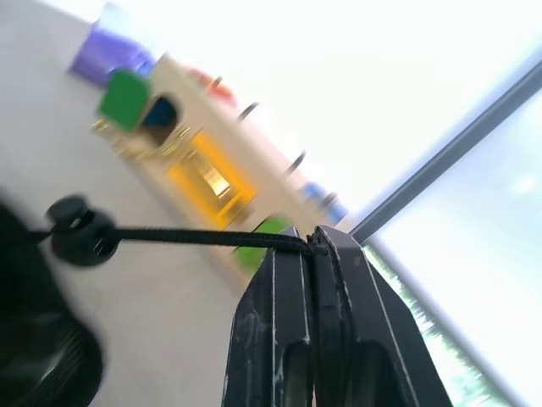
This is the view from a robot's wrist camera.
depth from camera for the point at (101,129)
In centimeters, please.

38.6 centimeters

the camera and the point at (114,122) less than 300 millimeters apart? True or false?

false

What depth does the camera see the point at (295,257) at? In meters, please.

0.076 meters

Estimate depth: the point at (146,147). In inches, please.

15.6 inches

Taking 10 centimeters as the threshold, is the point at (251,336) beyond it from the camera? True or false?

false

